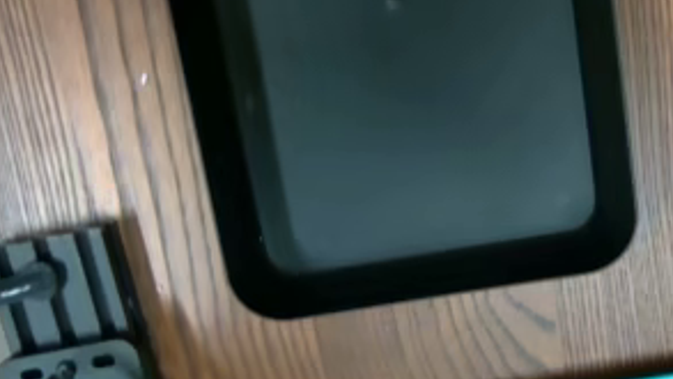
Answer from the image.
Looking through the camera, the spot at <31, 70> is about three hundred eighty-three millimetres away.
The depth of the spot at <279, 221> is three hundred eighty-one millimetres.
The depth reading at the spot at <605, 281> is three hundred sixty-six millimetres.
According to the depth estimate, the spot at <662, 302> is three hundred sixty-four millimetres from the camera.
